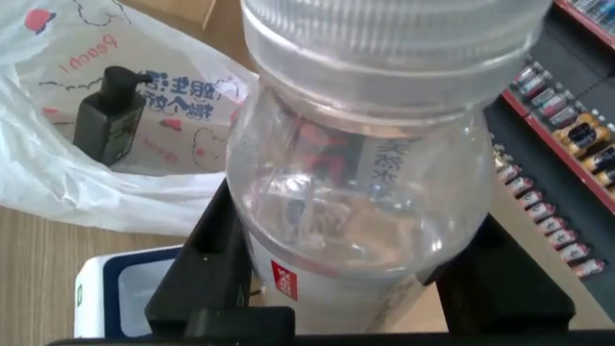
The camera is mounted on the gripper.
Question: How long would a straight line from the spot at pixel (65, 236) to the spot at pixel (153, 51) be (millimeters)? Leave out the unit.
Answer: 244

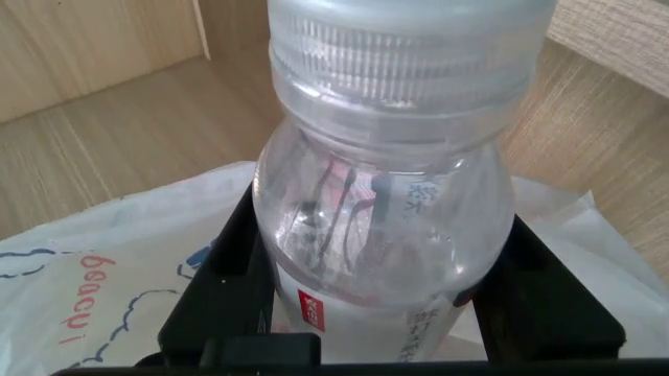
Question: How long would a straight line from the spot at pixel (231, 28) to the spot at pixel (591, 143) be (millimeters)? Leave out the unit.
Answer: 476

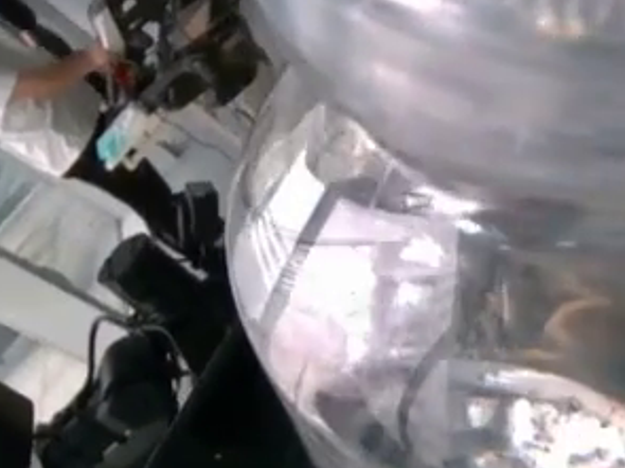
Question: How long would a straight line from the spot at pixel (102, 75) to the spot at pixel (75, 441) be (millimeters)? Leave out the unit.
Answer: 1829

